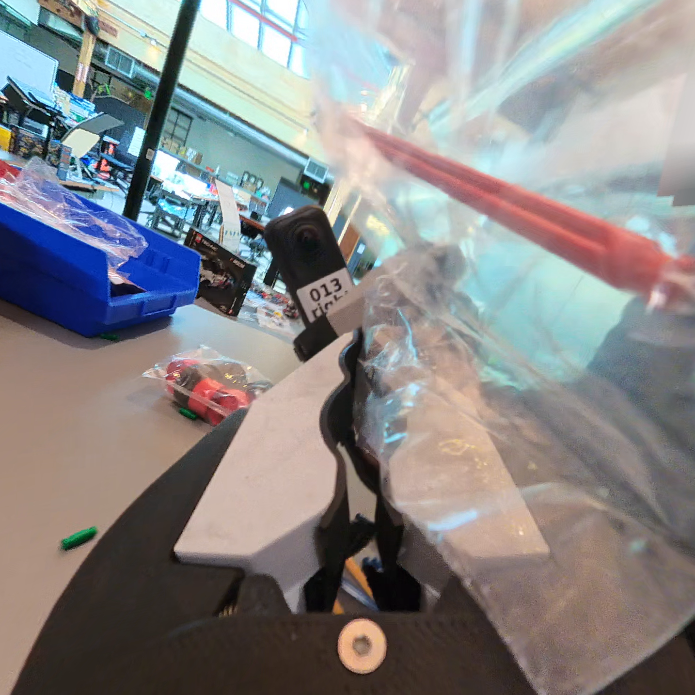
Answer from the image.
Between point [7, 7] and point [208, 537], what's closest to the camera? Tell me briefly.
Answer: Should be point [208, 537].
How far from the camera would you say point [341, 541] is? I need it in inches. Tell me briefly.
Answer: Around 2.9 in.
does the camera sit more than 7 in from point [322, 45]
Answer: Nope.
Could you tell me how far apart point [208, 537] and point [528, 291] really are? I need it in inches. Tell me briefly.
Answer: roughly 2.5 in
Which is nearer to the camera, would you say: point [121, 534] or point [376, 567]? Tell me briefly.
Answer: Closer: point [121, 534]
Depth reading at point [528, 291]? I need it in inches. Tell me briefly.
Answer: 2.2 in.
